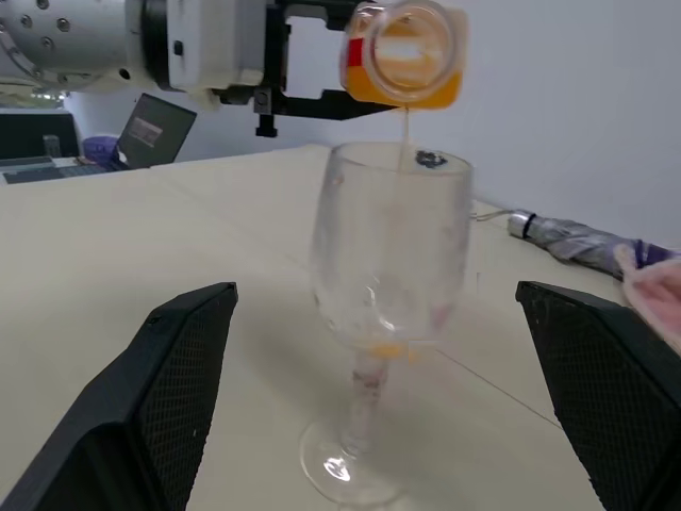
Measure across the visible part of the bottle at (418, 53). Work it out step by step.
Real span ≈ 5.3 cm
Endpoints: (345, 43), (464, 60)
Span in the image = √((464 − 345)² + (60 − 43)²) = 120 px
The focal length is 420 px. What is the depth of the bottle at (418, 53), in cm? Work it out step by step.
Depth = focal length × real span ÷ span in the image = 420 × 5.3 ÷ 120 = 18.6 cm
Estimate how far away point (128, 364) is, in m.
0.07
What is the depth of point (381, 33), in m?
0.18
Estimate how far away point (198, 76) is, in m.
0.18
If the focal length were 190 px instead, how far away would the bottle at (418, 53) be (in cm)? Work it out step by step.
Depth = focal length × real span ÷ span in the image = 190 × 5.3 ÷ 120 = 8.4 cm
